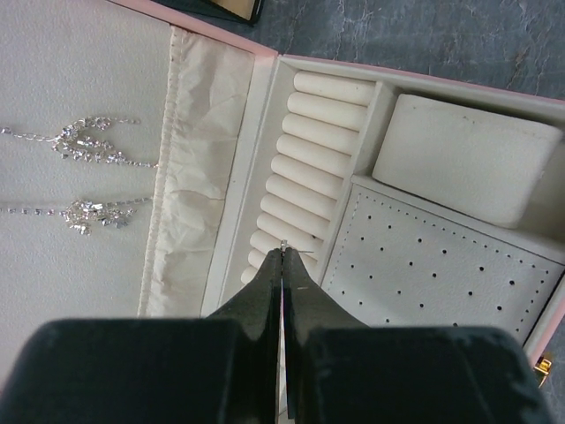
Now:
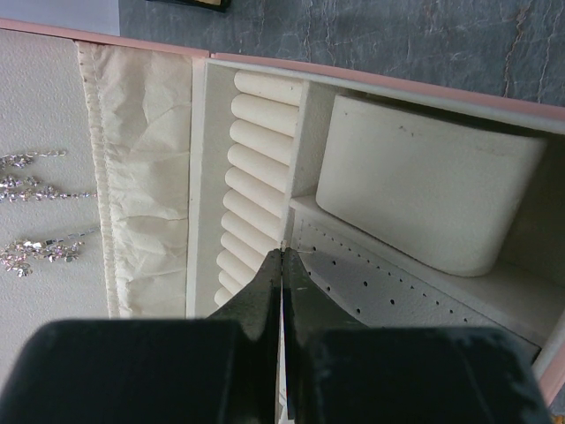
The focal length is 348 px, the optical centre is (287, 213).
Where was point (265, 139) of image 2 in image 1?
[320, 129]
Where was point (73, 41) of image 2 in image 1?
[169, 25]
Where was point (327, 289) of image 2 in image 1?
[380, 251]
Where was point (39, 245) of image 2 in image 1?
[100, 206]
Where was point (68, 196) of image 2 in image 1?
[132, 163]
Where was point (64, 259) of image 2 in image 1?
[115, 225]
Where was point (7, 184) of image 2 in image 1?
[88, 143]
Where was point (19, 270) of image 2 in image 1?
[82, 228]
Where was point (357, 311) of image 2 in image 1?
[410, 264]
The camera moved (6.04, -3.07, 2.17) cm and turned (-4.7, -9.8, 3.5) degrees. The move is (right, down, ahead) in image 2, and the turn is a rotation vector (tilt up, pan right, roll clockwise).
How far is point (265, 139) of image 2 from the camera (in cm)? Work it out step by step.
Match in image 1: (320, 129)
Lens distortion: small
Corrected for the turn = (320, 129) rotated by (4.7, 9.8, -3.5) degrees = (377, 91)
Parallax in x = 377 - 265 = 112 px
Pixels from centre = 377 - 287 = 90 px
Depth = (focal length · move right - pixels from centre · move ahead) / parallax = (348 · 6.04 - 90 · 2.17) / 112 = (2101.92 - 195.3) / 112 = 1906.62 / 112 = 17.0 cm
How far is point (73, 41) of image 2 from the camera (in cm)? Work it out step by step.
Match in image 1: (169, 25)
Lens distortion: small
Corrected for the turn = (169, 25) rotated by (4.7, 9.8, -3.5) degrees = (216, 2)
Parallax in x = 216 - 73 = 143 px
Pixels from centre = 216 - 287 = -71 px
Depth = (focal length · move right - pixels from centre · move ahead) / parallax = (348 · 6.04 - (-71) · 2.17) / 143 = (2101.92 - (-154.07)) / 143 = 2255.99 / 143 = 15.8 cm
